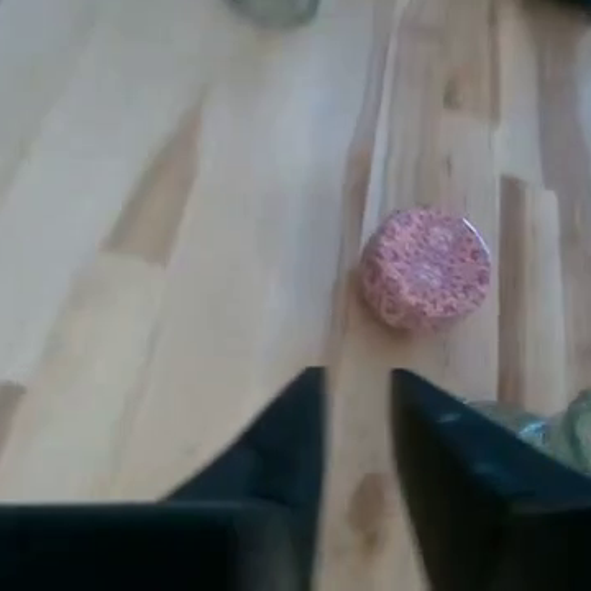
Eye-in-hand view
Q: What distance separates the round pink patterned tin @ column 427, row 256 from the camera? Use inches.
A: Maybe 10.2 inches.
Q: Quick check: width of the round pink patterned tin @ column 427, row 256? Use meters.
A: 0.065 meters, roughly.
